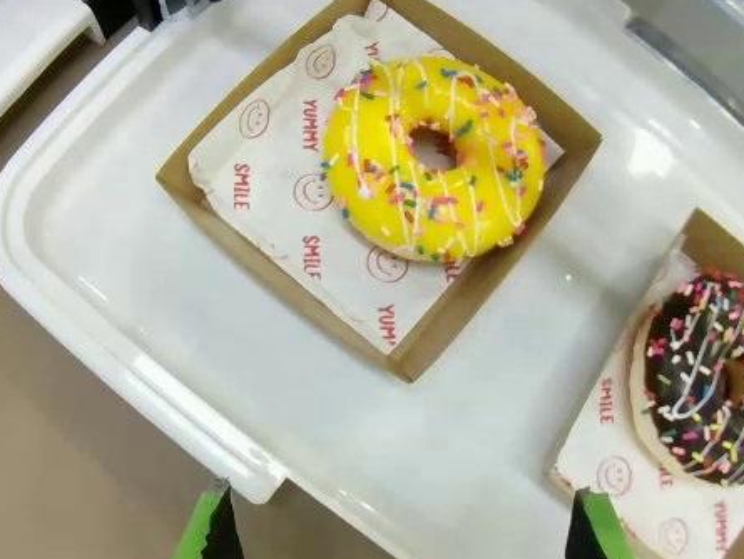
A grasp on the yellow donut at 425,215 requires a jaw opening of about 9.0 centimetres.
